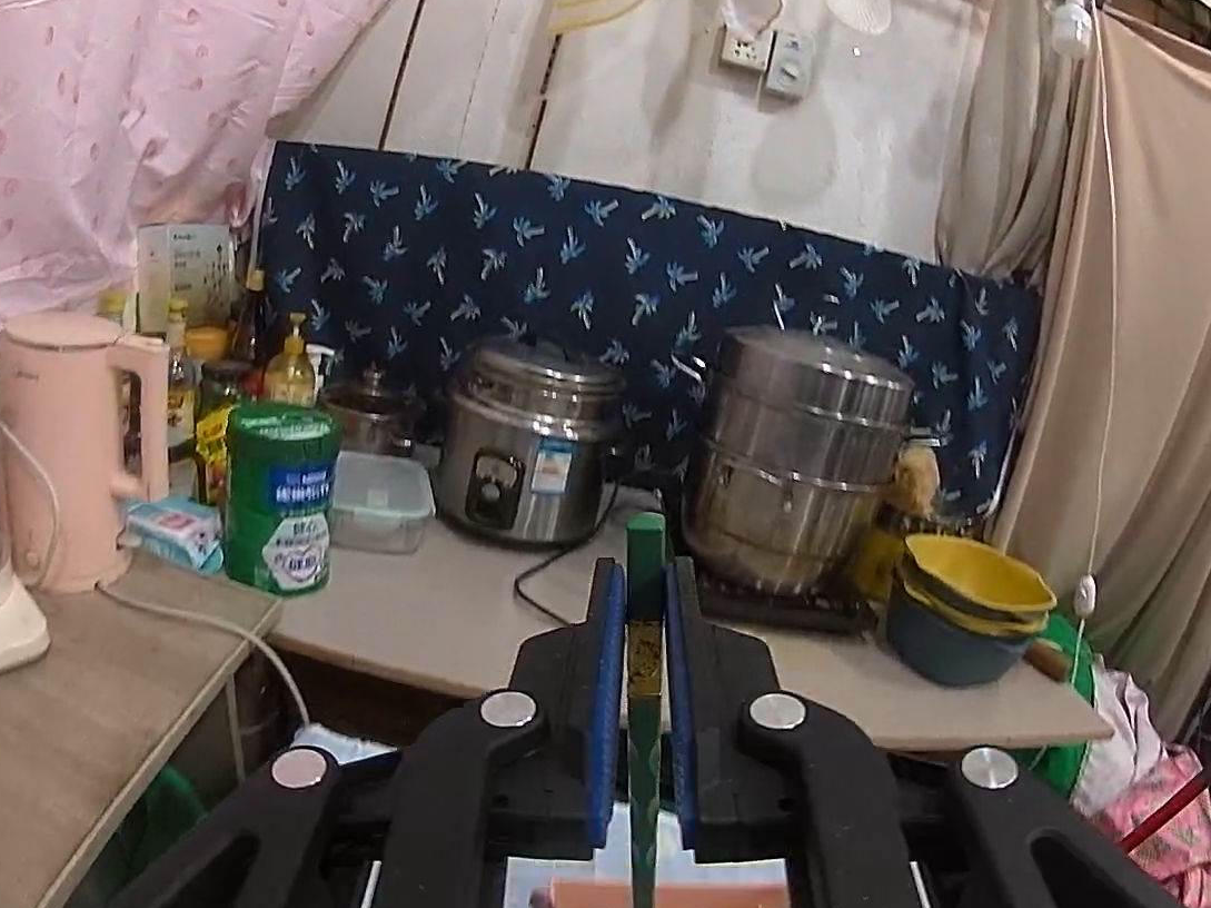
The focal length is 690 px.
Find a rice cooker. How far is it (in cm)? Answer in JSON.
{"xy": [532, 455], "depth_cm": 87.8}
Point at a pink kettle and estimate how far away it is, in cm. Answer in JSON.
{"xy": [76, 444], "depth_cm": 44.8}
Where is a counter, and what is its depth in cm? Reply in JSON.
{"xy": [443, 600], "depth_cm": 74.2}
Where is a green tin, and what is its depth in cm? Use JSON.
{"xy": [281, 500], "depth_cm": 61.4}
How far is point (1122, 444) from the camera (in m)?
1.062
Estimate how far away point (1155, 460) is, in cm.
105.7
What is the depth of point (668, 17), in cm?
114.2
